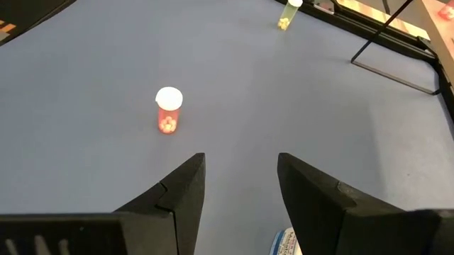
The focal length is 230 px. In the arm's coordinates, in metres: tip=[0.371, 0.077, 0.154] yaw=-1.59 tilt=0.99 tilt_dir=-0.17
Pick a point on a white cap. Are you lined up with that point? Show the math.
White cap: at (169, 95)
Spot straight below the gripper: (199, 231)
Offset right in the picture ≈ -0.050 m
Offset up in the picture ≈ 0.118 m
Picture right, in the arm's axes = (cos(yaw), sin(yaw)) = (cos(-1.59), sin(-1.59)) = (-0.019, -1.000)
Picture up, in the arm's axes = (-sin(yaw), cos(yaw)) = (1.000, -0.019)
Move = offset right * picture right + offset up * picture up = -0.050 * (-0.019, -1.000) + 0.118 * (1.000, -0.019) = (0.119, 0.048) m
Target = tip + move = (0.371, 0.077) + (0.119, 0.048) = (0.490, 0.125) m
Distance to move = sqrt(0.119^2 + 0.048^2) = 0.128 m
Lined up (within 0.02 m)? 0.128 >= 0.02, so no
